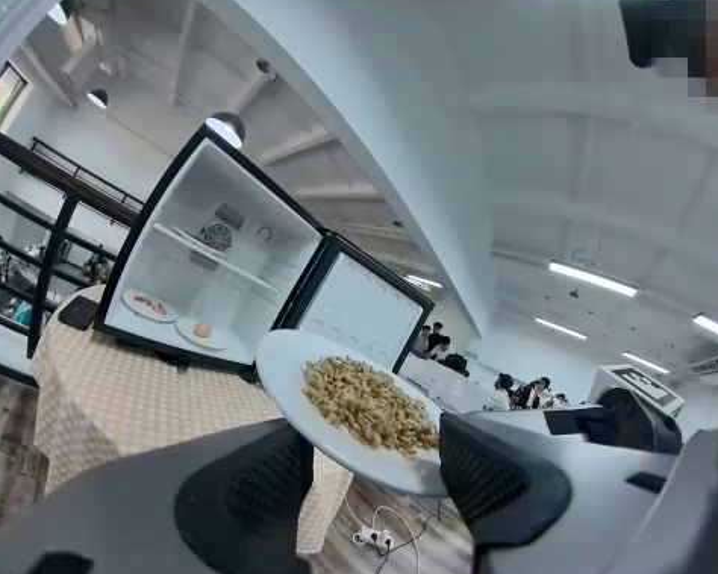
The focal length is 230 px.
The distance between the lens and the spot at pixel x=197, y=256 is 60.2 centimeters.
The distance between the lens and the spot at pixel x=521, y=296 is 454.5 centimeters.
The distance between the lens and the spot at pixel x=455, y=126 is 215.2 centimeters.
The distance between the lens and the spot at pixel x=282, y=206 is 54.2 centimeters.
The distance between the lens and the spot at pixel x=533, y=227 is 299.2 centimeters.
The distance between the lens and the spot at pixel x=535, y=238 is 314.0 centimeters.
